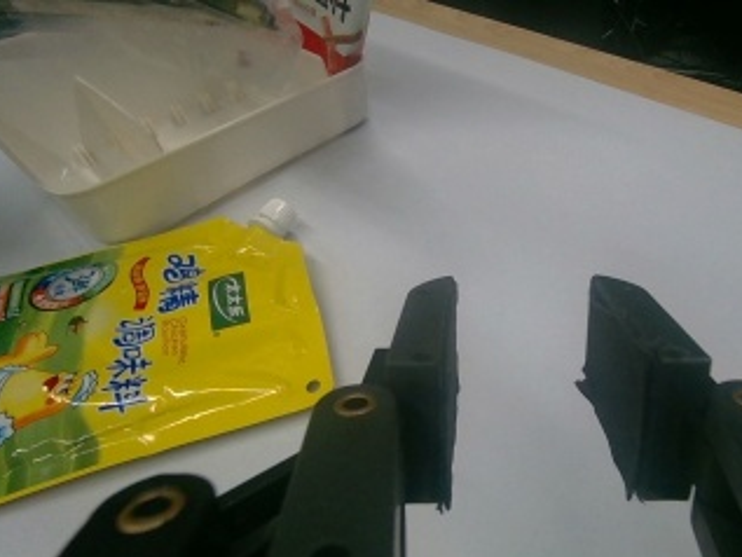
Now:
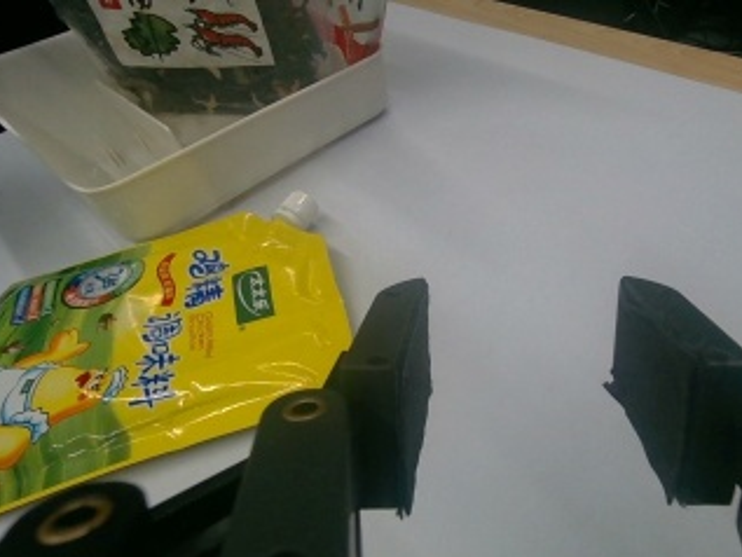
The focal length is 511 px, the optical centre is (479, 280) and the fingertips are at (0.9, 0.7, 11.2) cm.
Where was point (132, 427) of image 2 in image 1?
[102, 431]
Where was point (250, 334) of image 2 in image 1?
[225, 341]
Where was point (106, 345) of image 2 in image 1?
[76, 348]
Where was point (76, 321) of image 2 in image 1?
[44, 324]
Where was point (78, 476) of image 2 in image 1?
[45, 480]
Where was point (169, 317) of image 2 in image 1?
[142, 321]
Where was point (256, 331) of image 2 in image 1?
[231, 337]
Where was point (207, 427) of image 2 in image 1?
[179, 432]
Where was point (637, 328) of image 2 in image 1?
[604, 327]
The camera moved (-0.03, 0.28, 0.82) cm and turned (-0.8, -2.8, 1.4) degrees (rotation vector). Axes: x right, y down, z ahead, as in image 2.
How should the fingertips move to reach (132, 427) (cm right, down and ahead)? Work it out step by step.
In image 1: (102, 431)
Lens distortion: small
Corrected for the turn = (102, 431) rotated by (0.8, 2.8, -1.4) degrees = (144, 427)
Disparity in x = 144 - 132 = 12 px
Pixels from centre = 144 - 479 = -335 px
Depth = (focal length · move right - pixels from centre · move ahead) / disparity = (511 · (-0.03) - (-335) · 0.82) / 12 = (-15.33 - (-274.7)) / 12 = 259.37 / 12 = 21.6 cm
Right of the camera ≈ -14.8 cm
Down from the camera ≈ 6.3 cm
Offset = (right, down, depth) - fingertips = (-14.8, 6.3, 21.6) - (0.9, 0.7, 11.2) = (-15.7, 5.6, 10.4) cm
Between the fingers? no
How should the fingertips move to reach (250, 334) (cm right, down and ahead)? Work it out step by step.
In image 1: (225, 341)
Lens distortion: small
Corrected for the turn = (225, 341) rotated by (0.8, 2.8, -1.4) degrees = (257, 338)
Disparity in x = 257 - 250 = 7 px, too small to triangulate
Estimated depth ≈ 25.2 cm
Right of the camera = (x - centre x) · depth / focal length = (250 - 479) · 25.2 / 511 = -11.3 cm
Down from the camera = (y - centre y) · depth / focal length = (334 - 280) · 25.2 / 511 = 2.7 cm
Offset = (right, down, depth) - fingertips = (-11.3, 2.7, 25.2) - (0.9, 0.7, 11.2) = (-12.2, 2.0, 14.0) cm
Between the fingers? no
